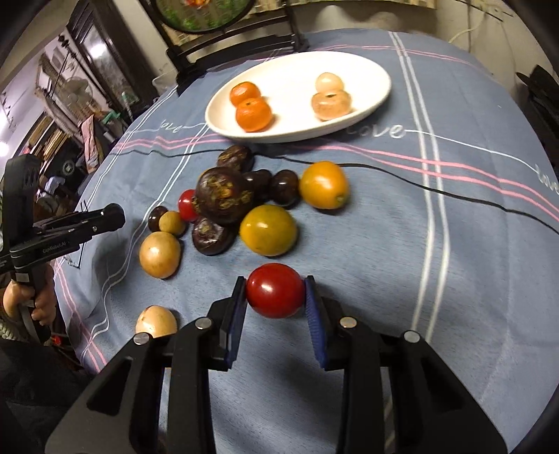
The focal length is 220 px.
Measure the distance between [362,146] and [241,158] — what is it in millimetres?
124

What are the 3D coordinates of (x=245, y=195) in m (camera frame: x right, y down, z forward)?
(-0.025, -0.025, 0.164)

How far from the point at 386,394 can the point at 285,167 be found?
211mm

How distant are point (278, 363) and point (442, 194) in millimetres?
181

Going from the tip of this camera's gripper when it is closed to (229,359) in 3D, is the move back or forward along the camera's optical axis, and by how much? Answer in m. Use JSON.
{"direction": "back", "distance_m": 0.066}

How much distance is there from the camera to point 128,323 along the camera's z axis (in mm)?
176

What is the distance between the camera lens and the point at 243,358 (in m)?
0.134

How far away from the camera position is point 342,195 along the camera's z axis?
0.148 meters

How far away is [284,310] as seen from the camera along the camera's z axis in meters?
0.109

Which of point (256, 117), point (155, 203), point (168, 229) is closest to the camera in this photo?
point (168, 229)

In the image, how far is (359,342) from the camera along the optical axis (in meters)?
0.064

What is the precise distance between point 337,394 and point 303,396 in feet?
0.074

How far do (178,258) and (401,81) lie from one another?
36.3cm

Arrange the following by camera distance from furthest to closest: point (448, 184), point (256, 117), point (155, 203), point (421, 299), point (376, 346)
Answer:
point (155, 203) → point (256, 117) → point (448, 184) → point (421, 299) → point (376, 346)

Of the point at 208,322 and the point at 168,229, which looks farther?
the point at 168,229

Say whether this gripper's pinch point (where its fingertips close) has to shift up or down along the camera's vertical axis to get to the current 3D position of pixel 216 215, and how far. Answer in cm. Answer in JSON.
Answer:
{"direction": "up", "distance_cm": 4.6}

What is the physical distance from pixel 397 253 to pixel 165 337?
0.148 m

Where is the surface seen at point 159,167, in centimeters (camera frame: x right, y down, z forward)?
(-19.0, -9.8, 29.9)

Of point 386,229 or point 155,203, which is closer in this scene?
point 386,229

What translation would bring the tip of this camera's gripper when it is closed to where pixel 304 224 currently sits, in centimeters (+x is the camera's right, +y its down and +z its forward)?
(2.1, -4.0, 4.4)

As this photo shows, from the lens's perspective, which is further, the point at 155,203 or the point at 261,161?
the point at 155,203

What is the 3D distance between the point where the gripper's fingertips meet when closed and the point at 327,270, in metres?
0.040

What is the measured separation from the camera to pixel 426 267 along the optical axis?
12.0 cm

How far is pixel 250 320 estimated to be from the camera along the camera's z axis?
146 mm

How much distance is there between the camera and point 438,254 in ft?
0.387

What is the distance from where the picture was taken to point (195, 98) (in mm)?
390

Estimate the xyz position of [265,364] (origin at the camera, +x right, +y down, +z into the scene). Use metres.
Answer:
(-0.008, 0.095, 0.128)
